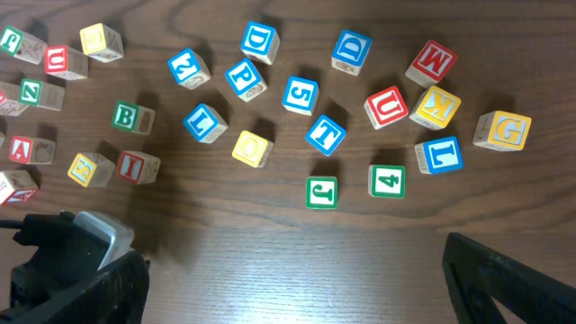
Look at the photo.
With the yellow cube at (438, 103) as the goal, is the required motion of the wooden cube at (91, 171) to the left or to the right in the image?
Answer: Right.
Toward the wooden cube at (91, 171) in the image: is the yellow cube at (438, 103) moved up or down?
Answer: Down.
